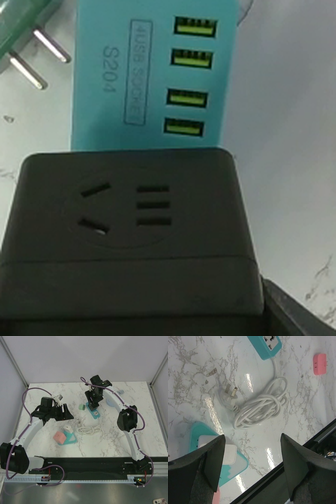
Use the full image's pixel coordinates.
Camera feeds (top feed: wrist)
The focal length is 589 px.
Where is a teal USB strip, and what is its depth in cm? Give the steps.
Pixel: (155, 66)
Opposite edges: (75, 57), (231, 62)
Size in pixels = sqrt((231 - 75)^2 + (62 - 57)^2) = 156 px
Physical size ≈ 4.8 cm
Depth = focal length * physical size / size in pixels = 589 * 4.8 / 156 = 18.1 cm
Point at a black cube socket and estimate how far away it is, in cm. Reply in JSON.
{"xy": [128, 239], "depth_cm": 13.3}
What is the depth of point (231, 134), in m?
0.218
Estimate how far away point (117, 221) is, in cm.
13.7
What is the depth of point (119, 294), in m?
0.122
